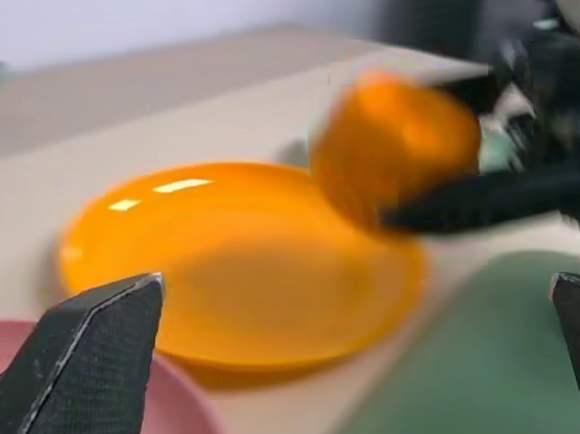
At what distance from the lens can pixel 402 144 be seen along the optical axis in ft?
0.651

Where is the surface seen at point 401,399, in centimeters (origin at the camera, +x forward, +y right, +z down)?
(24.7, 5.0, 8.3)

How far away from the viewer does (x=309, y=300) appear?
0.991 feet

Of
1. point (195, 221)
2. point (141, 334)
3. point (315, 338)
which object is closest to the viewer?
point (141, 334)

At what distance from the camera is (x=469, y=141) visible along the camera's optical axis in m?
0.210

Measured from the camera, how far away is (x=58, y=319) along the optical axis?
75mm

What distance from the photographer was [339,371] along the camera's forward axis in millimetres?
260

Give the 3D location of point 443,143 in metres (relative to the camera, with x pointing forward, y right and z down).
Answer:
(0.203, 0.056, -0.027)

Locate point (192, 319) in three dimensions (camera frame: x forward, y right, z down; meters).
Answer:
(0.280, -0.049, 0.052)

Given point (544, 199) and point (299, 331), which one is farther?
point (299, 331)

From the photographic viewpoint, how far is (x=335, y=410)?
0.238 m

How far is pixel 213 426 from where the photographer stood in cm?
21.1

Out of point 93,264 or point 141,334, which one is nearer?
point 141,334

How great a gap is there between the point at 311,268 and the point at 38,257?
16.3cm

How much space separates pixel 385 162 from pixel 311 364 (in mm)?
105

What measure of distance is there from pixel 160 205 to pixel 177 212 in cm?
1.2

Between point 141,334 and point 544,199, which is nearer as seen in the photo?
point 141,334

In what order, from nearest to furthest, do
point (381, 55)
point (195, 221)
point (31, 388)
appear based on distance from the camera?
point (31, 388)
point (195, 221)
point (381, 55)

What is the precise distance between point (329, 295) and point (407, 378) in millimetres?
68

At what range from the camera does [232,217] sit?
1.215ft

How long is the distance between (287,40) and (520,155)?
2.270ft

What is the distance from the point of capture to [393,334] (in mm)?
285

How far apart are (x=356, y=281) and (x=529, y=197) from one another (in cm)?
13.9
